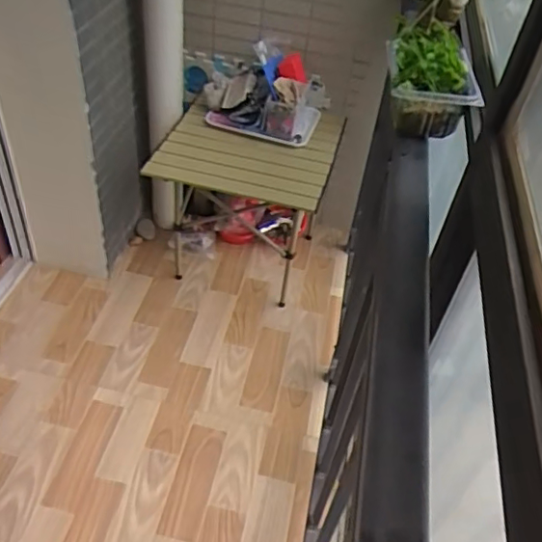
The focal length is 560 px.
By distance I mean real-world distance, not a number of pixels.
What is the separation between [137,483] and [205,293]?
2.214 ft

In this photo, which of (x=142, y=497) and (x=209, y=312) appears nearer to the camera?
(x=142, y=497)

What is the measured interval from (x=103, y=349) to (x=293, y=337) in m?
0.59

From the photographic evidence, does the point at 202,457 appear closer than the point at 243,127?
Yes

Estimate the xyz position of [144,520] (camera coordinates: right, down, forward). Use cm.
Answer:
(-30.9, 60.7, 136.5)

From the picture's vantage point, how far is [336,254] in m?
2.11

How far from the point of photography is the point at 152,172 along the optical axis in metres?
1.51

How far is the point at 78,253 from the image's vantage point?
6.067 feet

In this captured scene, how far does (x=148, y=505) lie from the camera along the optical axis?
1.39 meters

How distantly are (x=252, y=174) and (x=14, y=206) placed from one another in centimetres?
81.9

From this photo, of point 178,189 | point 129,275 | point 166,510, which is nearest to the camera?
point 166,510

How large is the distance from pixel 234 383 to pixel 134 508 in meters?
0.44

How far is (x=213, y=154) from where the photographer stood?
5.251ft

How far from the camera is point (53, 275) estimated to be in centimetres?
180.5

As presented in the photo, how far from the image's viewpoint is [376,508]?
504mm

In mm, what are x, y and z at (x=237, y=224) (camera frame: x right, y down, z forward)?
(-117, -164, 1971)

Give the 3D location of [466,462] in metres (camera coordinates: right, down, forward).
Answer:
(0.373, 0.366, 1.073)

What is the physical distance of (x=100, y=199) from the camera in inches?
67.35

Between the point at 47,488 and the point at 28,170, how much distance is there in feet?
3.01

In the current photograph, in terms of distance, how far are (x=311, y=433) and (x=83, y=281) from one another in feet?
2.92

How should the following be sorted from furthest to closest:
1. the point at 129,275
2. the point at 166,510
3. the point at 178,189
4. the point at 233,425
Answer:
the point at 129,275
the point at 178,189
the point at 233,425
the point at 166,510

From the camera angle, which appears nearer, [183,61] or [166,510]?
[166,510]

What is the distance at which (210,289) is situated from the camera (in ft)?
6.32
